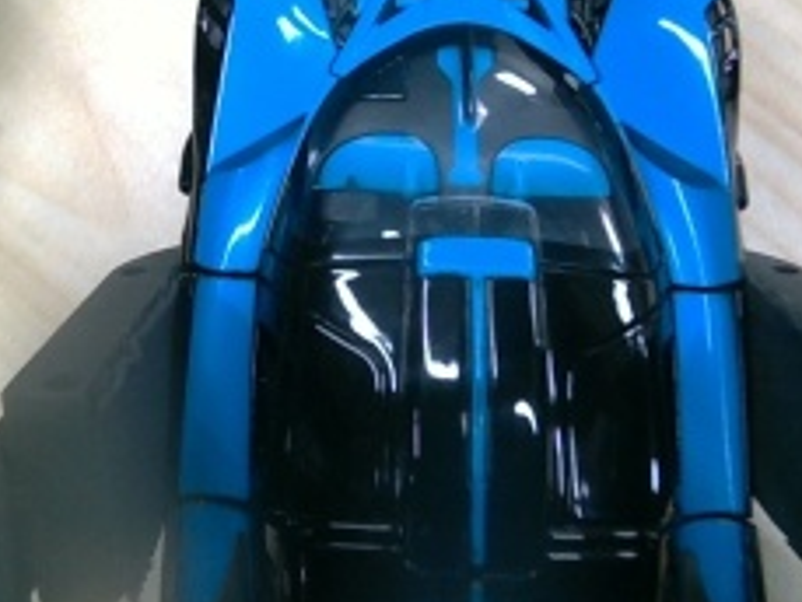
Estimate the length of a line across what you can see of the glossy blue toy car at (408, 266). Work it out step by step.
Real span ≈ 5.5 cm
Edge pixels: (187, 266), (740, 266)
Span in the image = 740 − 187 = 553 px
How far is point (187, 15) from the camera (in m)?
0.128
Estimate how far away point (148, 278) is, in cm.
8.0
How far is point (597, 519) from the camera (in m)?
0.069
